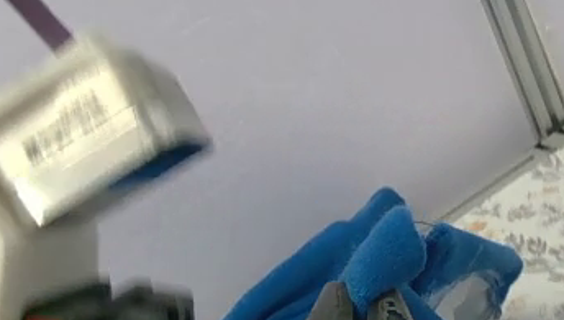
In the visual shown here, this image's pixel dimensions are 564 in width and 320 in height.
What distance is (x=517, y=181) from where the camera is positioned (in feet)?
2.072

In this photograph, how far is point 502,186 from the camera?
65.8 centimetres

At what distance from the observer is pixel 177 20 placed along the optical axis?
0.629 metres

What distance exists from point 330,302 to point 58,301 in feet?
0.242

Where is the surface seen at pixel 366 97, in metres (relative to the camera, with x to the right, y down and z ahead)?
(0.083, -0.059, 0.688)

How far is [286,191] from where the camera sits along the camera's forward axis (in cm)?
68.3

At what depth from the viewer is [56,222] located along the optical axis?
0.546 feet

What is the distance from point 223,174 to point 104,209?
0.486 meters

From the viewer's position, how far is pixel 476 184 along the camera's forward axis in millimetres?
712

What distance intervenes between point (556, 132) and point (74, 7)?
1.586 ft

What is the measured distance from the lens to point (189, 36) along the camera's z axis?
2.077 ft

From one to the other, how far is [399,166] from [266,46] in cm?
18.0

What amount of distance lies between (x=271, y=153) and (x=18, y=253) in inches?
20.37

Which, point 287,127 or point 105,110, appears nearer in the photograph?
point 105,110

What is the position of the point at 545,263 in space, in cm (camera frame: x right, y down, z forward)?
(19.5, 7.6, 50.5)

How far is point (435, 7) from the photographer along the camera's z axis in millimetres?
690

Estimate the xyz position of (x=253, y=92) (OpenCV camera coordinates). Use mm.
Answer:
(-24, -60, 658)

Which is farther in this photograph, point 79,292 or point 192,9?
point 192,9

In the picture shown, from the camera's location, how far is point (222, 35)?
2.100ft

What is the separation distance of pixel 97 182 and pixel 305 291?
451 millimetres

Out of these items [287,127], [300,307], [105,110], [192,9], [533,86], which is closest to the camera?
[105,110]

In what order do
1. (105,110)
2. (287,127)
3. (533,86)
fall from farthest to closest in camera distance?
(533,86) → (287,127) → (105,110)

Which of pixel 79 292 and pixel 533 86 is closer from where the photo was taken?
pixel 79 292
